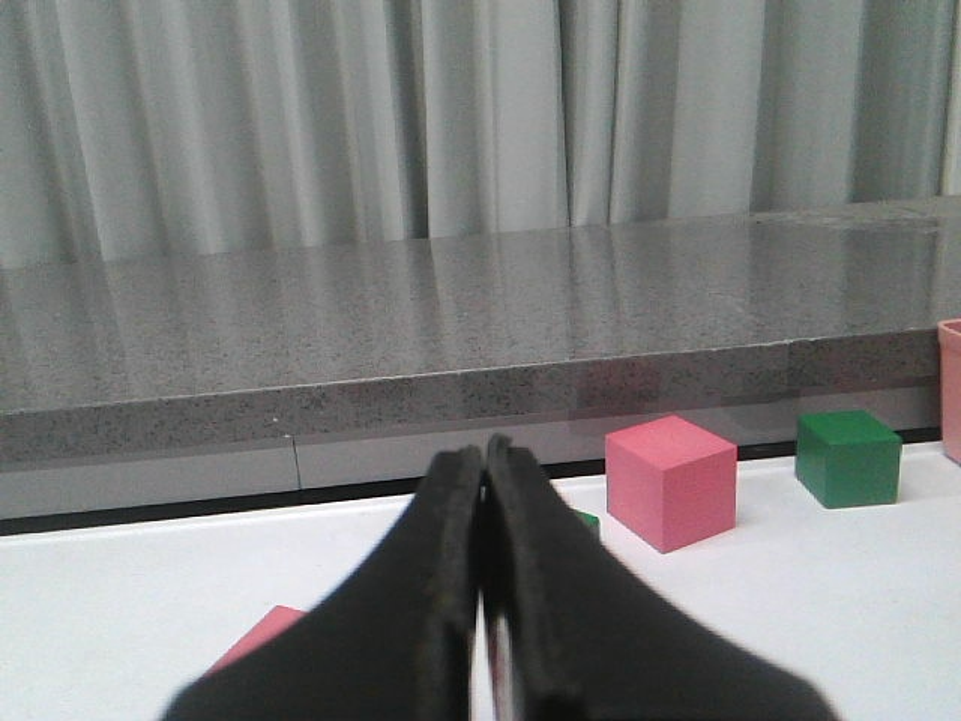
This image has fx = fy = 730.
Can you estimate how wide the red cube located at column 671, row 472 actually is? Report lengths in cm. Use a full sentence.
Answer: Measured across, the red cube located at column 671, row 472 comes to 8.2 cm.
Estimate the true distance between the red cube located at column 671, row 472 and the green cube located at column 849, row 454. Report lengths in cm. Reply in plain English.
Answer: Straight-line distance, the red cube located at column 671, row 472 to the green cube located at column 849, row 454: 13.1 cm.
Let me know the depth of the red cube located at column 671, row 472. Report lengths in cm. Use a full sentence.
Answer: The distance between the lens and the red cube located at column 671, row 472 is 45.2 cm.
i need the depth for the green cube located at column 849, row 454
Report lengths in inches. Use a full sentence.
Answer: The camera sees the green cube located at column 849, row 454 at a depth of 19.3 in.
